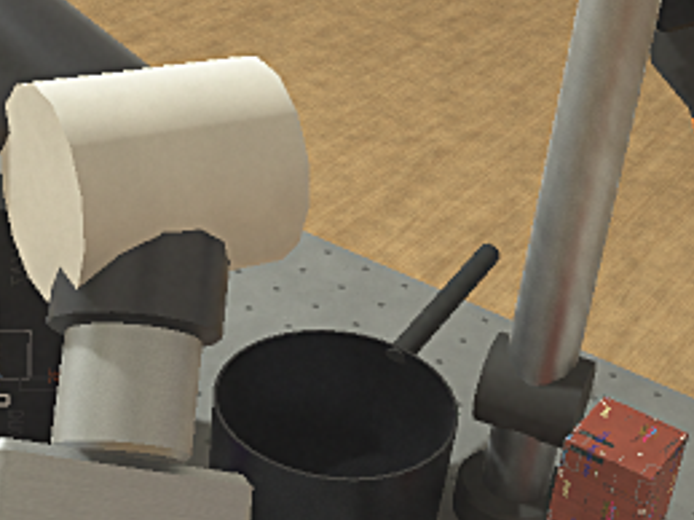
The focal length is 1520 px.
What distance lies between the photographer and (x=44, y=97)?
62.4cm

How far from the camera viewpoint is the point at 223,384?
4.163ft

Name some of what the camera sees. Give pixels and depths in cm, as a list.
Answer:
- pot [341, 430]: 137.6 cm

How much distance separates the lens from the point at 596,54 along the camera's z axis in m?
1.080

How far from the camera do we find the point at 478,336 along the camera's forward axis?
5.103 feet

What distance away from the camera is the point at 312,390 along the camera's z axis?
1355 millimetres

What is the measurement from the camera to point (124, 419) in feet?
2.028

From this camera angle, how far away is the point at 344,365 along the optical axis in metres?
1.343

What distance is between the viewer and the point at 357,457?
1362 millimetres
